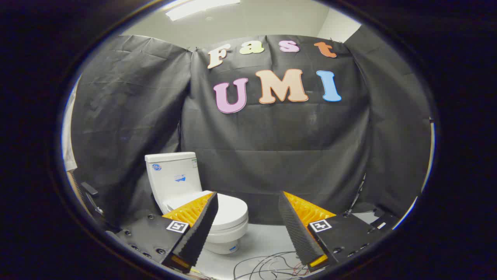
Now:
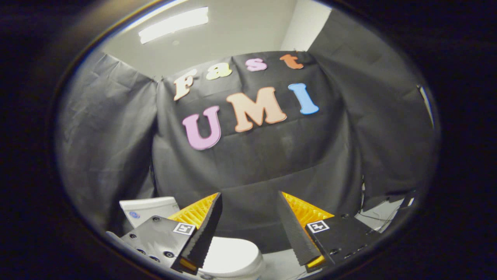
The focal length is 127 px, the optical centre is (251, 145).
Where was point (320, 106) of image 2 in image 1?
[343, 97]
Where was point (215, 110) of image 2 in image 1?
[244, 81]
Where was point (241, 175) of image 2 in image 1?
[256, 142]
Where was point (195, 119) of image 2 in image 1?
[225, 87]
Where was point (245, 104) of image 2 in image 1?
[272, 80]
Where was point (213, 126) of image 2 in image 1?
[240, 94]
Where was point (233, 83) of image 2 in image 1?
[264, 60]
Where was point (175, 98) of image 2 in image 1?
[209, 66]
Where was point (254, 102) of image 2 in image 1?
[281, 80]
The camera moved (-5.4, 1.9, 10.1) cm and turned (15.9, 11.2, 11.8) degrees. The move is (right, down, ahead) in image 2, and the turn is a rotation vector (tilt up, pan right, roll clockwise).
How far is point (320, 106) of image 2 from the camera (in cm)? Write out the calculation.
Same point in image 1: (343, 97)
Lens distortion: too large to triangulate
Depth ≈ 77.9 cm
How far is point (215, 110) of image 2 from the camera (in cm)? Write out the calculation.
Same point in image 1: (244, 81)
Lens distortion: too large to triangulate
Depth ≈ 80.7 cm
